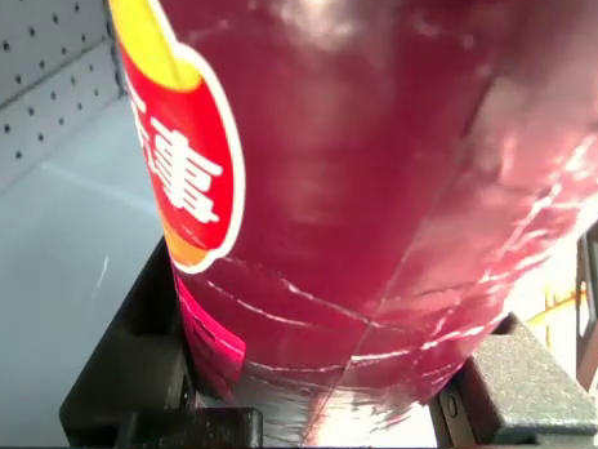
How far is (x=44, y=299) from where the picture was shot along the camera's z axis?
0.723ft

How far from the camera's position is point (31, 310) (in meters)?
0.215

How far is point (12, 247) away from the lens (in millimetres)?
234

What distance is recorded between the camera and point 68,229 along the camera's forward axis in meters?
0.252

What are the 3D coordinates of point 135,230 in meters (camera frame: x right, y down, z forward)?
(-0.106, 0.004, 0.266)

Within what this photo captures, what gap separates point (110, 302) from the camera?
231 mm

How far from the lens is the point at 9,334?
20.5cm

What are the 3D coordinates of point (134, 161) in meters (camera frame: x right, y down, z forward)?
(-0.122, -0.046, 0.303)

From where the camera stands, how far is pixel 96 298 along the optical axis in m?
0.229

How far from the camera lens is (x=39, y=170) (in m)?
0.274

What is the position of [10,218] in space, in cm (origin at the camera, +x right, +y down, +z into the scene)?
(-17.7, -0.4, 24.5)

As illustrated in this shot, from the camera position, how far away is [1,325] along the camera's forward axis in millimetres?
206
